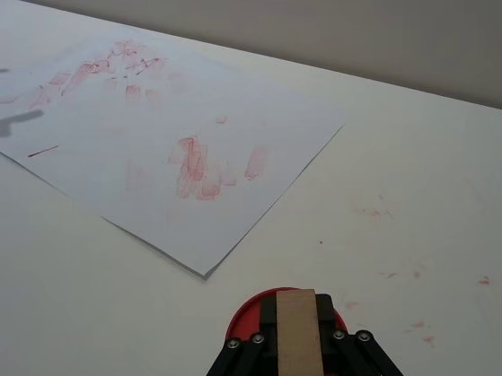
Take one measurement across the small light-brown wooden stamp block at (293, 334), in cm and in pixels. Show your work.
True span ≈ 1.7 cm
Opposite edges: (276, 335), (319, 333)
Span in the image = √((319 − 276)² + (335 − 333)²) = 43 px
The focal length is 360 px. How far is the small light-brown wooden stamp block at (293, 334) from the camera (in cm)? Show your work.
Distance = focal length × true span ÷ span in the image = 360 × 1.7 ÷ 43 = 14.2 cm
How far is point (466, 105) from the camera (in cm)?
35.6
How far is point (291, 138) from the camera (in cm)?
30.7
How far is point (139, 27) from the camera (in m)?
0.419
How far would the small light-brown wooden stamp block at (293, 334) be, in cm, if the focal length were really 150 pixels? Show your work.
Distance = focal length × true span ÷ span in the image = 150 × 1.7 ÷ 43 = 5.9 cm
